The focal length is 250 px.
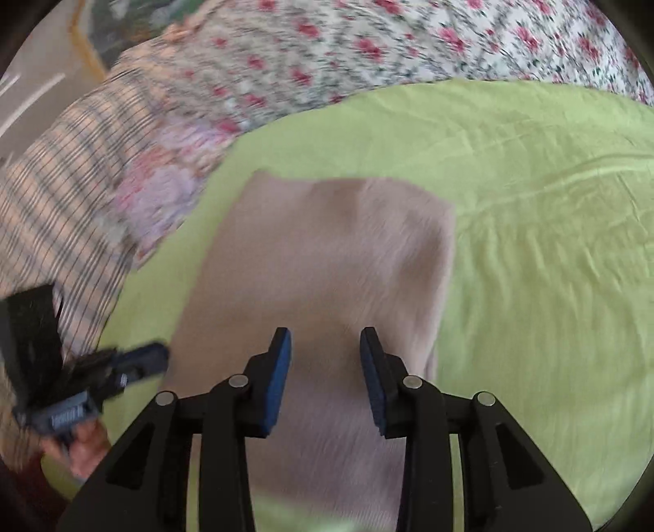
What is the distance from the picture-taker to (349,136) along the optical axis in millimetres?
354

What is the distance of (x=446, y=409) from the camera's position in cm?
6.8

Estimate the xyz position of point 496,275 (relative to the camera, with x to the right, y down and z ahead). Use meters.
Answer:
(0.137, 0.005, 0.166)

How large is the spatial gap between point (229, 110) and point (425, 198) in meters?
0.57

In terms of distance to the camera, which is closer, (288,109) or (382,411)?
(382,411)

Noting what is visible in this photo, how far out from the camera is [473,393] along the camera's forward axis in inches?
4.91

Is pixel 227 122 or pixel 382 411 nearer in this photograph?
pixel 382 411

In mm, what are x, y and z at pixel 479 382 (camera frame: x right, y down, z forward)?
(100, 72, 127)

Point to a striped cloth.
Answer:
(61,197)

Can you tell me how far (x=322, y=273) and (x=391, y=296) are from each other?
0.168 feet

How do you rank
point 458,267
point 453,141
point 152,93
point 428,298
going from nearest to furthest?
point 428,298, point 458,267, point 453,141, point 152,93

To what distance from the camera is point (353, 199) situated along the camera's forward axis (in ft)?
0.69

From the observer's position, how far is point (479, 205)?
0.700ft

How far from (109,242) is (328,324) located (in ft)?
2.11

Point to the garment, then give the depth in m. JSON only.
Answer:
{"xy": [327, 254], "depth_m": 0.183}

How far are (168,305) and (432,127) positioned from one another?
46.3 centimetres

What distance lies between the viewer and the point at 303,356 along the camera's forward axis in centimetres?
13.4

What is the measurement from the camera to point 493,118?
23.9 centimetres

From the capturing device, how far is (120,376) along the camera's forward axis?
125 millimetres
